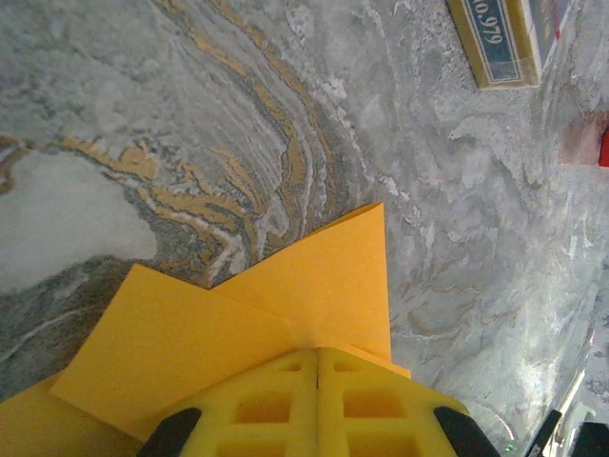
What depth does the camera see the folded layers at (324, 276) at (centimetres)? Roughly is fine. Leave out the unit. 9
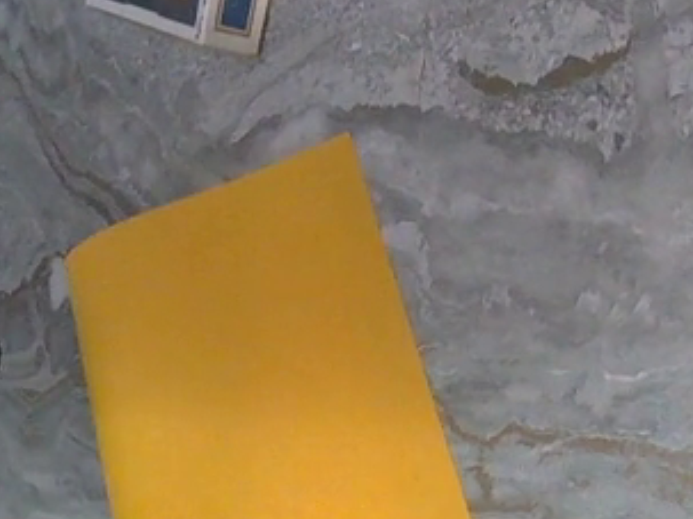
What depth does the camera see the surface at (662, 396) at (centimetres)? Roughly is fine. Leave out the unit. 16
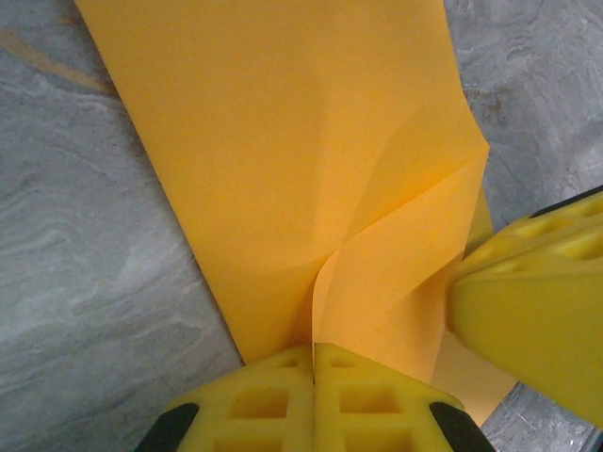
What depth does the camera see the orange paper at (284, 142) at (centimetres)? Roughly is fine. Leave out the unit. 8
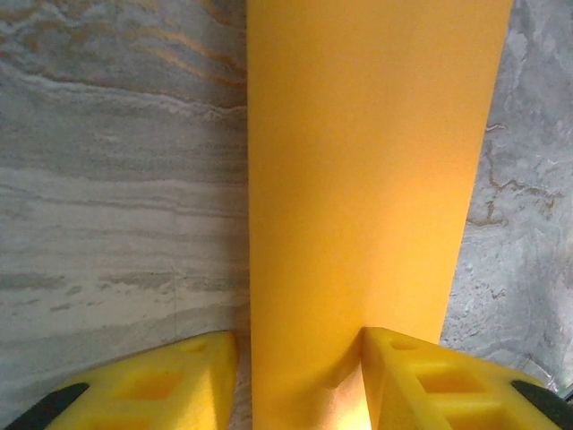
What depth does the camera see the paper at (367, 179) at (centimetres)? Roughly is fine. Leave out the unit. 8
